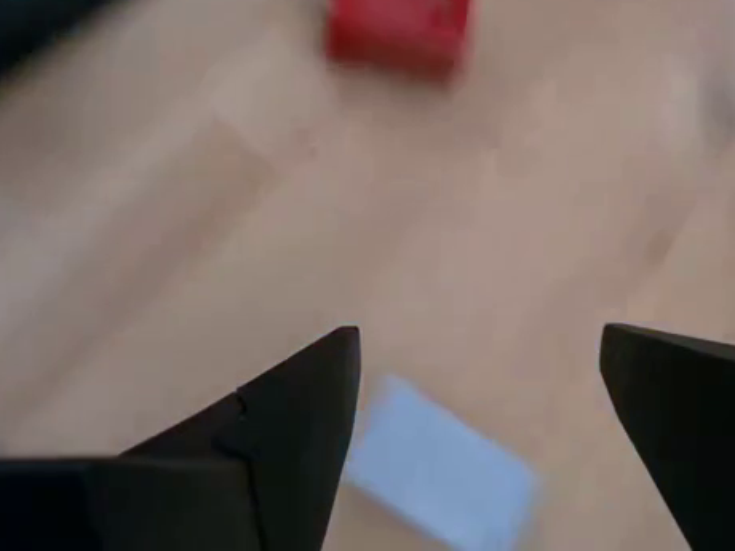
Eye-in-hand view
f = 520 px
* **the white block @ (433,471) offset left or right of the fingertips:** 0.5 in left
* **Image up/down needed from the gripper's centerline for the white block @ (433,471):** Down
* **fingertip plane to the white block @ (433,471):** 2.0 in
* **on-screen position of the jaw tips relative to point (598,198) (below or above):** Below
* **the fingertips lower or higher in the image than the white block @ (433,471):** Higher
